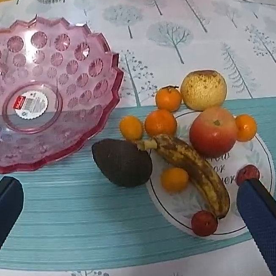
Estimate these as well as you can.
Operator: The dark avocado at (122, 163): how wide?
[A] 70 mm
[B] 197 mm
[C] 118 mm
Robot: [A] 70 mm
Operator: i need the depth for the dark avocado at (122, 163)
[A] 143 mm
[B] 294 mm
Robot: [B] 294 mm
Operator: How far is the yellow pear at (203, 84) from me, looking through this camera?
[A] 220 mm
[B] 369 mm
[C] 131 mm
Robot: [B] 369 mm
